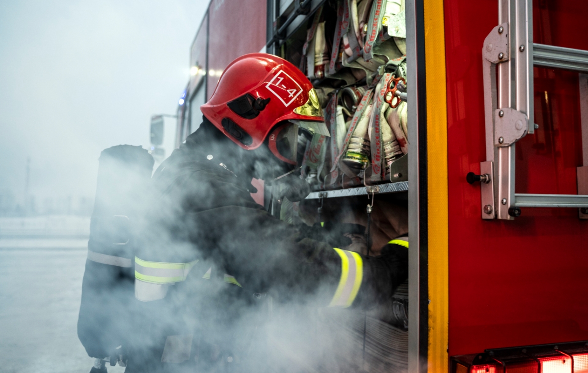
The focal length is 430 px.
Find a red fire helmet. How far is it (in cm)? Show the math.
Location: (262, 100)
Opposite edges: (200, 107), (317, 99)
Apparent size = √((317 − 200)² + (107 − 99)²) = 117 px
Real size ≈ 31.8 cm
Distance = focal length × real size ÷ apparent size = 430 × 31.8 ÷ 117 = 116.9 cm
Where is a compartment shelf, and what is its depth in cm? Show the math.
Location: (360, 190)
Opposite edges: (306, 197), (407, 186)
Apparent size = √((407 − 306)² + (197 − 186)²) = 102 px
Real size ≈ 28.0 cm
Distance = focal length × real size ÷ apparent size = 430 × 28.0 ÷ 102 = 118.0 cm
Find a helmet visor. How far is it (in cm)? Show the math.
Location: (290, 138)
Opposite edges: (271, 151), (322, 121)
Apparent size = √((322 − 271)² + (151 − 121)²) = 59 px
Real size ≈ 16.2 cm
Distance = focal length × real size ÷ apparent size = 430 × 16.2 ÷ 59 = 118.1 cm
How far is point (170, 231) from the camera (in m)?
0.93
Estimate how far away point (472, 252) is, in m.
0.75
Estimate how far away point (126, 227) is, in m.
1.19
